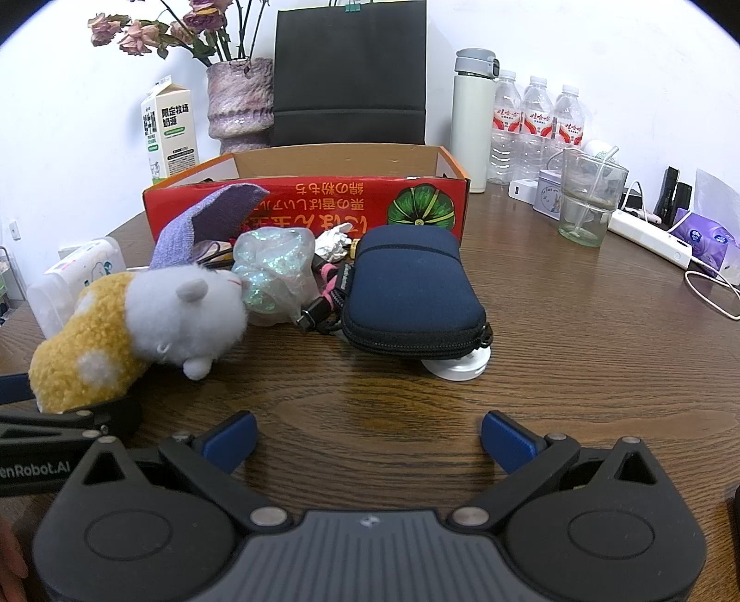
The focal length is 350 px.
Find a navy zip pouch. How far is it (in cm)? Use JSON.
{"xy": [412, 302], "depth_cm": 15.6}
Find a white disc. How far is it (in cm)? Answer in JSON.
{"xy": [463, 368], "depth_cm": 17.8}
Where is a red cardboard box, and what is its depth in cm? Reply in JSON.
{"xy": [319, 186], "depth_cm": 27.1}
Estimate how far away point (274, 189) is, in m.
0.275
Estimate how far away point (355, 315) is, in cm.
15.4
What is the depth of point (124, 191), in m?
0.698
